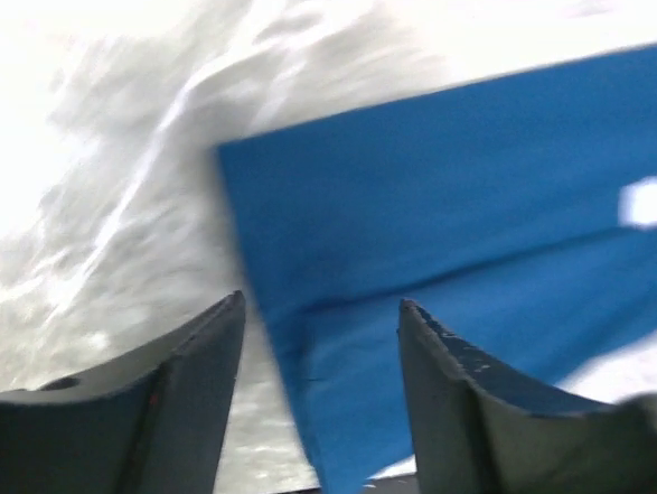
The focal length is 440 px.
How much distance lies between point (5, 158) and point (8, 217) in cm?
2.1

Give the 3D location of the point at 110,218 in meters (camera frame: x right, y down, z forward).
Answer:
(-0.083, -0.011, 0.168)

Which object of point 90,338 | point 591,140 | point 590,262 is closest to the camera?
point 90,338

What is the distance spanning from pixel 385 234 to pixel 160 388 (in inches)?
5.90

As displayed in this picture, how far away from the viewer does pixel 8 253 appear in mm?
159

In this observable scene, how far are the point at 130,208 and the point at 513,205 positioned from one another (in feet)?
0.629

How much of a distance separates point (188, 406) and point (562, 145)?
0.767 ft

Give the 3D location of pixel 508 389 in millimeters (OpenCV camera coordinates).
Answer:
(31, 25, 75)

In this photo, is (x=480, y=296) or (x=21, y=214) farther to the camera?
(x=480, y=296)

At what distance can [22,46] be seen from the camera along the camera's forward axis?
141 mm

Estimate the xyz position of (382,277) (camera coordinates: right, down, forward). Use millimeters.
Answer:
(27, 15, 222)

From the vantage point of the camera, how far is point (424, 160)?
21.0cm

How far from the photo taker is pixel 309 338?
0.221 metres

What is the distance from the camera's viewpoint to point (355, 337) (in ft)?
0.755

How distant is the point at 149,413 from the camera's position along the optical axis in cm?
7.7

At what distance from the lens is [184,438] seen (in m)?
0.093

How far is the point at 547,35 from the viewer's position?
0.218 metres

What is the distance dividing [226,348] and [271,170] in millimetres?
87

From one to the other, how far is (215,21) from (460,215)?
0.474 feet

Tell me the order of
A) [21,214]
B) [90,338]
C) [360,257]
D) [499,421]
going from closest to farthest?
[499,421]
[21,214]
[90,338]
[360,257]

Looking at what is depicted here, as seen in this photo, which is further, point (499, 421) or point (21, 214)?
point (21, 214)

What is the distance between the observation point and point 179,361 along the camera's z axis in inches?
3.55

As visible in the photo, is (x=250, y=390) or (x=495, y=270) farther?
(x=495, y=270)
